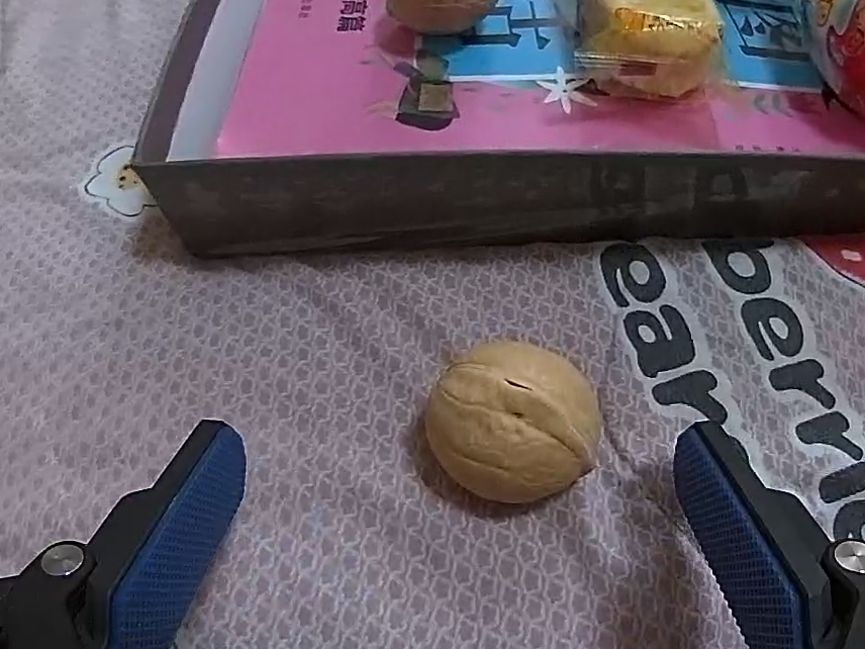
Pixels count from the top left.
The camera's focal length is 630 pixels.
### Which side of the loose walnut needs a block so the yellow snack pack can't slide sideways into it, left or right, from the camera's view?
right

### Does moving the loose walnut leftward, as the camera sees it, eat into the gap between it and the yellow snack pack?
no

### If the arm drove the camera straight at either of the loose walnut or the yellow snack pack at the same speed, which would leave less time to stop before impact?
the loose walnut

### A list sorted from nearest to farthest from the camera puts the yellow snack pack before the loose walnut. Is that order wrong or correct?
wrong

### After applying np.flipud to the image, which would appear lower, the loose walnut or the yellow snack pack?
the yellow snack pack

